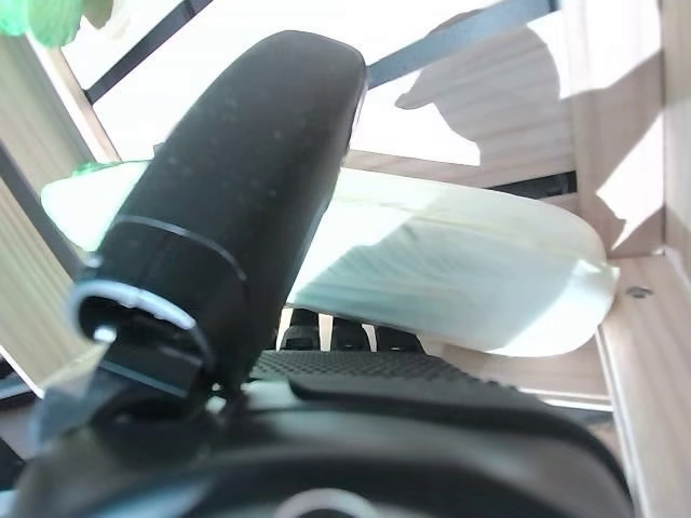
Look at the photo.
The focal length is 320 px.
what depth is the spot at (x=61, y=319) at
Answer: roughly 188 millimeters
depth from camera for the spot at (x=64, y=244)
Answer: roughly 187 millimeters
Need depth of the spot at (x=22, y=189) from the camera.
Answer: roughly 175 millimeters
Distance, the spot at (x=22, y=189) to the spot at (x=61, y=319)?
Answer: roughly 75 millimeters
